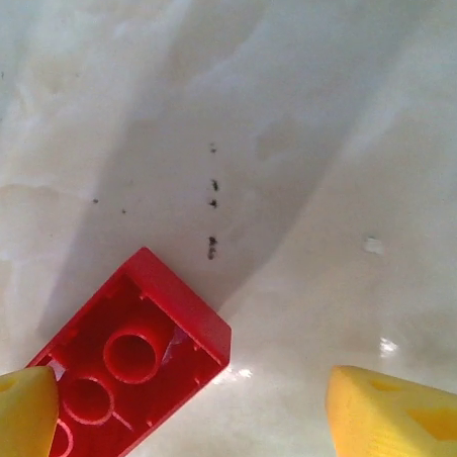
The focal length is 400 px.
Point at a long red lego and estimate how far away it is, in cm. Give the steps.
Pixel: (146, 343)
Edges: (64, 326), (161, 422)
Size in the image = √((161 − 64)² + (422 − 326)²) = 136 px
True size ≈ 3.3 cm
Depth = focal length × true size ÷ size in the image = 400 × 3.3 ÷ 136 = 9.7 cm
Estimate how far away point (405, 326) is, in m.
0.102
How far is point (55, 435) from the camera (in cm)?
10.0
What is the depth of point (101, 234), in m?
0.108
